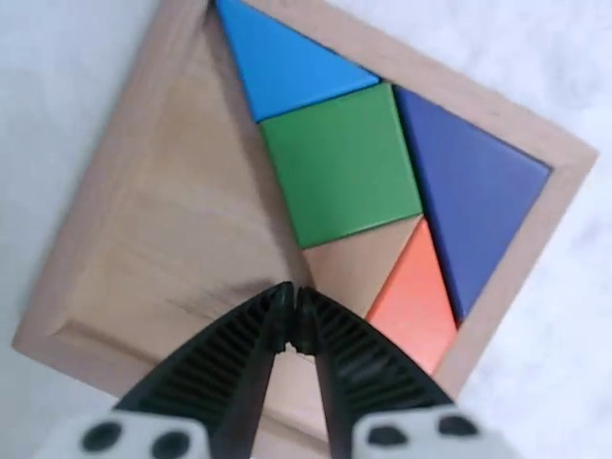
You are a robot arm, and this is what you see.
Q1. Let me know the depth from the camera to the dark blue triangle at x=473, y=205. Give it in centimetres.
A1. 12.0 cm

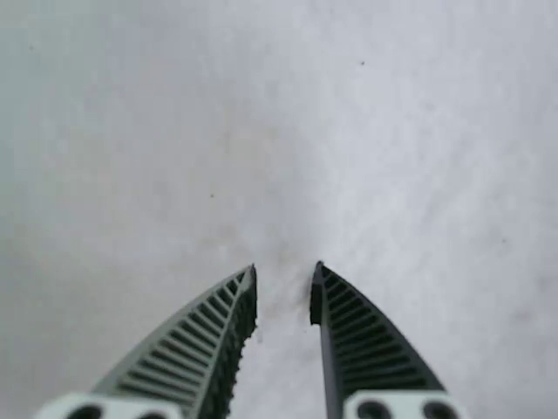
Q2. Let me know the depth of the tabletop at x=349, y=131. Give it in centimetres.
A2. 12.0 cm

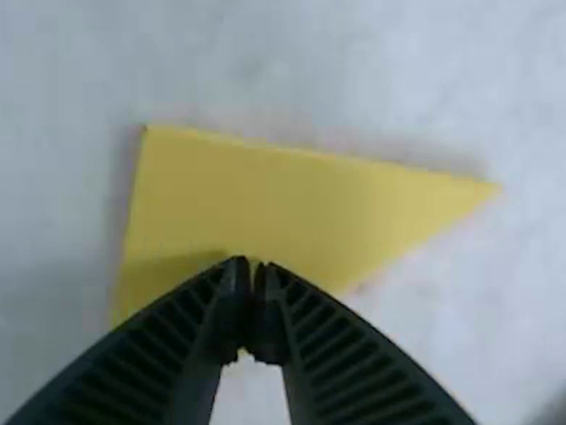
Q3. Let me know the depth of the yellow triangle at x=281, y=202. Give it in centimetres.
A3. 13.5 cm

